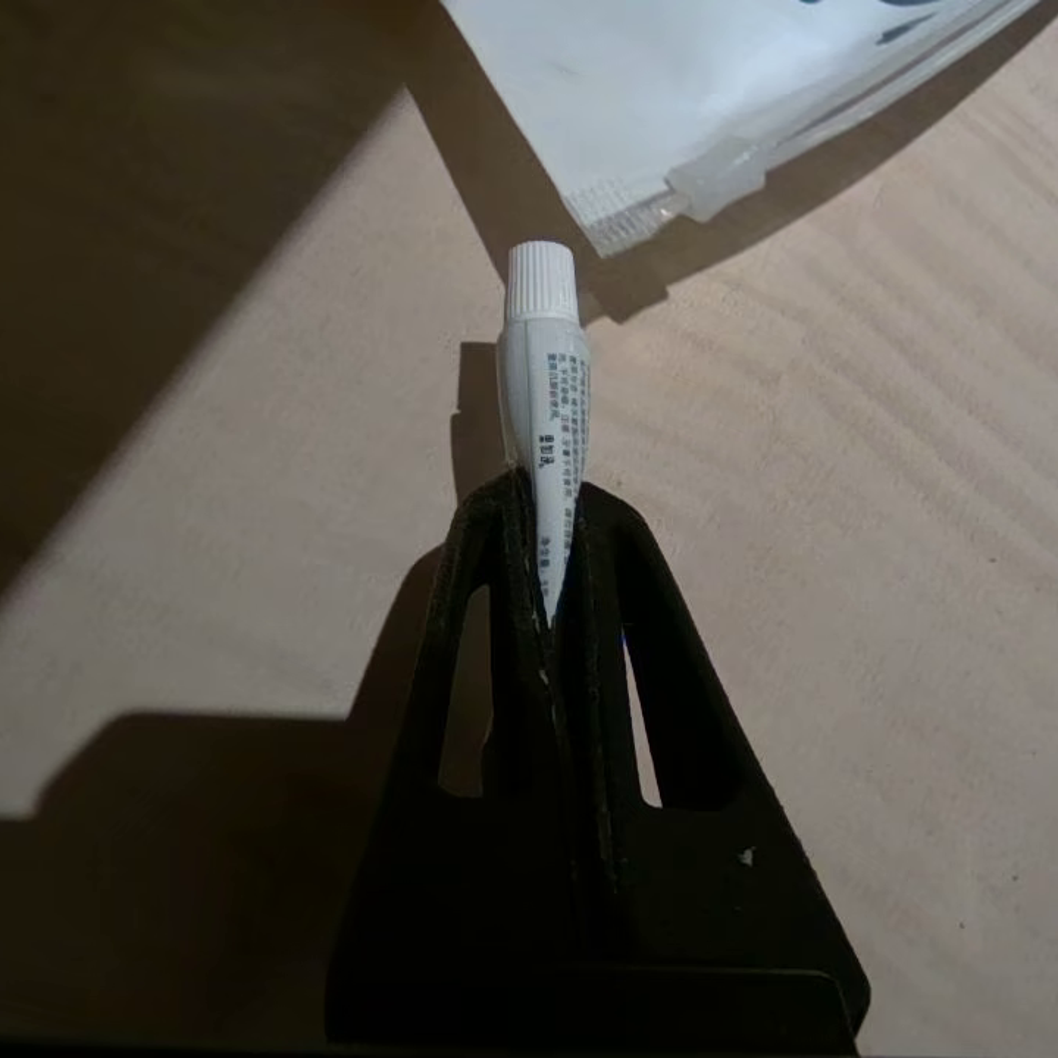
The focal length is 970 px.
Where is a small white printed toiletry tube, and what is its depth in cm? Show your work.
Location: (545, 396)
Endpoints: (503, 431), (588, 431)
Span in the image = 588 − 503 = 85 px
Actual span ≈ 1.1 cm
Depth = focal length × actual span / span in the image = 970 × 1.1 / 85 = 12.6 cm
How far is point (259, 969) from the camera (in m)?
0.12
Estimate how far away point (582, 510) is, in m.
0.12
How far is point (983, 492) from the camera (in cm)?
16.6
